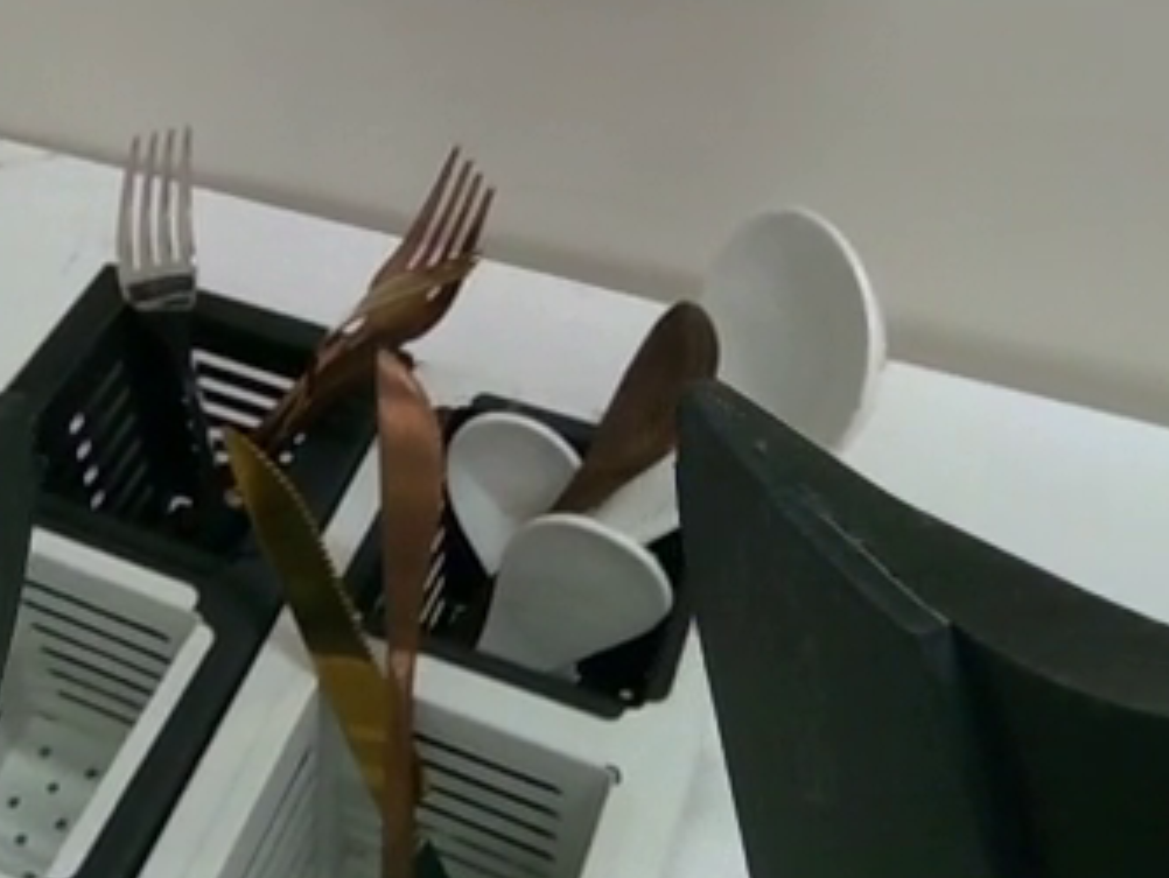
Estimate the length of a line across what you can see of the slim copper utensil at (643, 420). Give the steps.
Actual span ~ 5.9 cm
Edge pixels: (601, 501), (702, 310)
Apparent span = sqrt((702 - 601)**2 + (501 - 310)**2) = 216 px
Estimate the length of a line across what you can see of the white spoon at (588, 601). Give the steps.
Actual span ~ 4.2 cm
Edge pixels: (498, 574), (655, 622)
Apparent span = sqrt((655 - 498)**2 + (622 - 574)**2) = 164 px
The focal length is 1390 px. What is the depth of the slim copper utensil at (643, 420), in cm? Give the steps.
Distance = focal length * actual span / apparent span = 1390 * 5.9 / 216 = 38.0 cm
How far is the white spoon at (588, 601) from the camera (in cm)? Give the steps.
Distance = focal length * actual span / apparent span = 1390 * 4.2 / 164 = 35.6 cm
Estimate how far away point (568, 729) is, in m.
0.322
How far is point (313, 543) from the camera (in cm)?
32.5
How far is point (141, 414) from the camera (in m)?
0.456
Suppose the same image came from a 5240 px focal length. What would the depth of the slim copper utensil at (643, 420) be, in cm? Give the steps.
Distance = focal length * actual span / apparent span = 5240 * 5.9 / 216 = 143.1 cm
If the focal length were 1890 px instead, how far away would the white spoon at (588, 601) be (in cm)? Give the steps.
Distance = focal length * actual span / apparent span = 1890 * 4.2 / 164 = 48.4 cm
